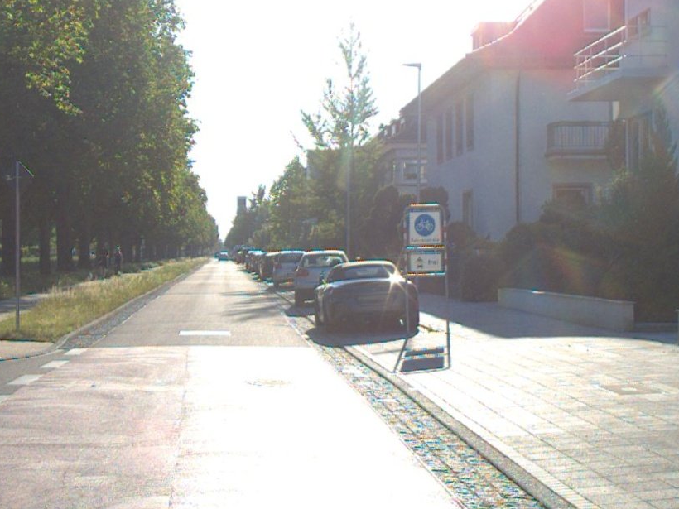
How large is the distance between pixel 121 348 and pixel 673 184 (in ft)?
36.3

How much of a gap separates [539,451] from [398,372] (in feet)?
22.9

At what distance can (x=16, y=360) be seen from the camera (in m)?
19.8

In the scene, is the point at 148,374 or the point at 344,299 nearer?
the point at 148,374

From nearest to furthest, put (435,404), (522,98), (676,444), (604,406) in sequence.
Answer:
(676,444), (604,406), (435,404), (522,98)

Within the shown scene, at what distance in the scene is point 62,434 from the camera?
1135 centimetres

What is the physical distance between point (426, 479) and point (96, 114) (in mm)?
45078

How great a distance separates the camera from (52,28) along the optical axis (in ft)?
106

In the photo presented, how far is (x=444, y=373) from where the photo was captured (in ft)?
55.3

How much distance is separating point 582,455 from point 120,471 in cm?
349

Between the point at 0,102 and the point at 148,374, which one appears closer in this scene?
the point at 148,374

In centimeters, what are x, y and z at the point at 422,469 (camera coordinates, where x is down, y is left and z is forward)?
(149, -60, 976)

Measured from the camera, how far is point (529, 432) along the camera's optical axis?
11.4 metres

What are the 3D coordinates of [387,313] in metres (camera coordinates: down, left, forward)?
(1.08, -0.92, 25.92)

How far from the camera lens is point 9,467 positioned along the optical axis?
9.65 metres

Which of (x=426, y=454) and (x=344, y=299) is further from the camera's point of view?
(x=344, y=299)

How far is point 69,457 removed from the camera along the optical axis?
32.9ft

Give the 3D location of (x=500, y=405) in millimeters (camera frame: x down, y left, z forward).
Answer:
(1401, -1557, 13122)

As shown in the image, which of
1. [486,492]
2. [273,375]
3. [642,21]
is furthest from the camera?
[642,21]

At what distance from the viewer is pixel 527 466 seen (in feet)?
32.5

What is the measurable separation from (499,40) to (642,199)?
883 inches

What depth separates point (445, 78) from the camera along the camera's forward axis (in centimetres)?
5110

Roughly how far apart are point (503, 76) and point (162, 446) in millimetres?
38859
